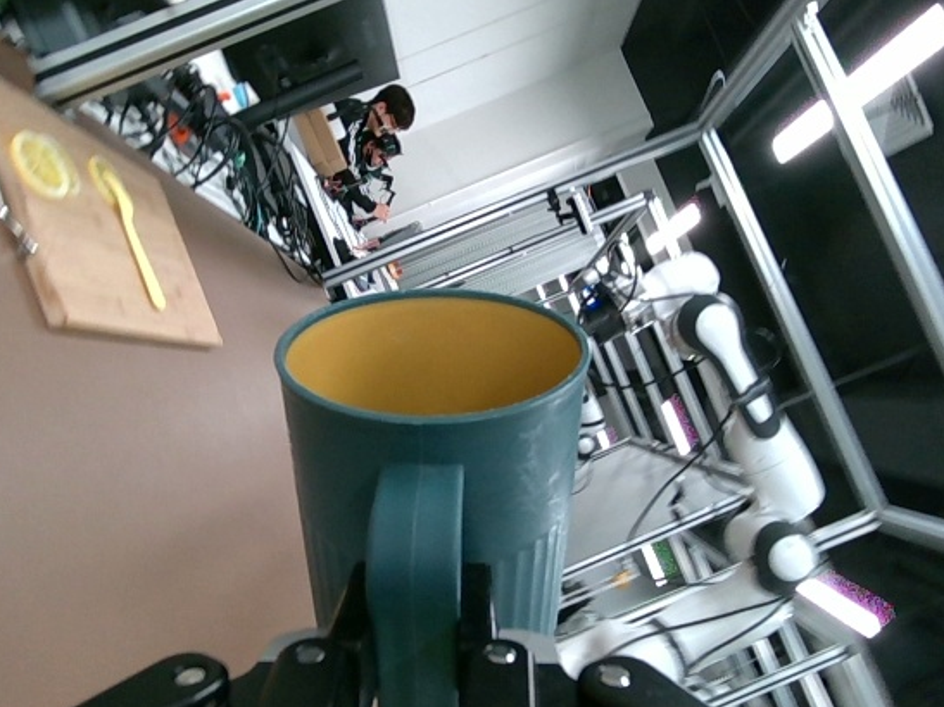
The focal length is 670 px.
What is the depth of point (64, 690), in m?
0.40
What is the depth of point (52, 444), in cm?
48.2
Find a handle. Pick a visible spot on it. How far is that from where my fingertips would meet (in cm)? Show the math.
Where the fingertips would meet: at (420, 601), depth ~ 16.4 cm
Handle: at (413, 556), depth ~ 12.3 cm
Forward = object depth - fingertip depth = 12.3 - 16.4 = -4.1 cm
Right of the fingertips ~ 0.1 cm
Down from the fingertips ~ -2.4 cm
Straight-line distance = sqrt(forward**2 + right**2 + down**2) = sqrt((-4.1)**2 + 0.1**2 + (-2.4)**2) = 4.8 cm
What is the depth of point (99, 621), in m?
0.46
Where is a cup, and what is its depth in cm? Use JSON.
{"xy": [432, 400], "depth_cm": 20.9}
